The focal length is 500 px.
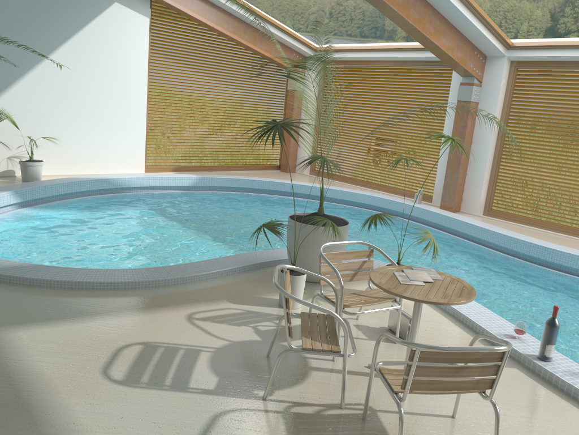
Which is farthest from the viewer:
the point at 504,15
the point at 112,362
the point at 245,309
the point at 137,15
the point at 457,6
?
the point at 504,15

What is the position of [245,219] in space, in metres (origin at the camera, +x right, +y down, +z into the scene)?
(-0.78, 0.04, 8.94)

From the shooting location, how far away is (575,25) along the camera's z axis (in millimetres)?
15024

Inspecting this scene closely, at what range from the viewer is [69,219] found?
780 cm

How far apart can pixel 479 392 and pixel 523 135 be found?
815cm

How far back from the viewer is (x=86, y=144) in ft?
33.3

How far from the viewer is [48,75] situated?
9.40m

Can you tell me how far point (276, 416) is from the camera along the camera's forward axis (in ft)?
9.75

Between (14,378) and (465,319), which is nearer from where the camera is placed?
(14,378)

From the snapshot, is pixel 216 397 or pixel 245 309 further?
pixel 245 309

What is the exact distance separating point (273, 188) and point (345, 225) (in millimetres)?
6303

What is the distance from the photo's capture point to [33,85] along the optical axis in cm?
927

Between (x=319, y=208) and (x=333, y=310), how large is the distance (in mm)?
1153

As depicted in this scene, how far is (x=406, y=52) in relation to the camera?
1092 centimetres

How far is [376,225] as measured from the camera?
15.9ft

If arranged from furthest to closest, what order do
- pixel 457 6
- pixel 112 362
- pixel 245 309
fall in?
1. pixel 457 6
2. pixel 245 309
3. pixel 112 362

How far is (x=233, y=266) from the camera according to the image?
5309mm

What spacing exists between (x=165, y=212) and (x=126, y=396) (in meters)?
6.13

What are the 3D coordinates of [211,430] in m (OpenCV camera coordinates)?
(-0.43, 1.18, 2.79)

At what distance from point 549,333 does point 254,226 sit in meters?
5.43

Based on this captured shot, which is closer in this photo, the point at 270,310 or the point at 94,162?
the point at 270,310

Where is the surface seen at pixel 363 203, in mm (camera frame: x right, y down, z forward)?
(1636, -305, 11031)

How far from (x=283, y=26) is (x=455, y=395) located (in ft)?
33.7
